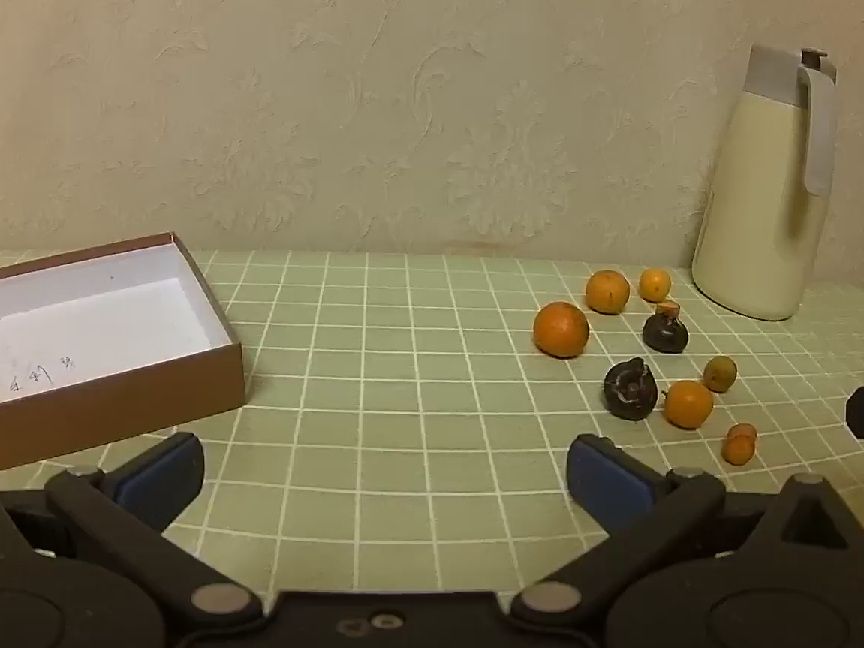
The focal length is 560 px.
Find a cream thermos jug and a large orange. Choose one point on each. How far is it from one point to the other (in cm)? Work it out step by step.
Cream thermos jug: at (763, 202), depth ≈ 42.2 cm
Large orange: at (561, 328), depth ≈ 38.4 cm
Difference across the image ≈ 24.6 cm
Depth difference = 42.2 - 38.4 = 3.8 cm
Total distance = √(difference across the image² + depth difference²) = √(24.6² + 3.8²) = 24.9 cm
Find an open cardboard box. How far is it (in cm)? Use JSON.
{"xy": [18, 353], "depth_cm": 35.7}
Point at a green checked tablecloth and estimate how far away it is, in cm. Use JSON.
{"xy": [401, 396], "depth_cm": 35.2}
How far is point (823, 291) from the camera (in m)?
0.54
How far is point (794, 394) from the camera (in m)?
0.36
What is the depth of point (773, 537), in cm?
6.4
